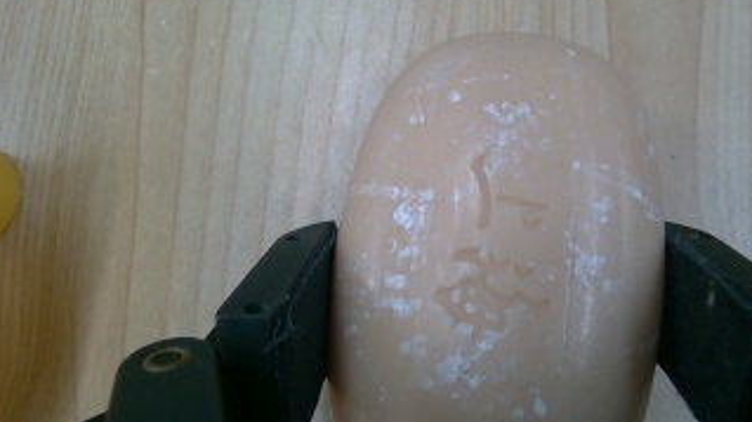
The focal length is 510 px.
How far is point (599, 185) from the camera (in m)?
0.077
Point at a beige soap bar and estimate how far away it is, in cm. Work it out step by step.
Pixel: (498, 267)
Opposite edges: (335, 272), (660, 291)
Apparent size = √((660 − 335)² + (291 − 272)²) = 326 px
Physical size ≈ 5.2 cm
Depth = focal length × physical size ÷ apparent size = 510 × 5.2 ÷ 326 = 8.1 cm
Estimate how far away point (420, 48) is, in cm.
12.6
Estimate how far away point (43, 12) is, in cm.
13.1
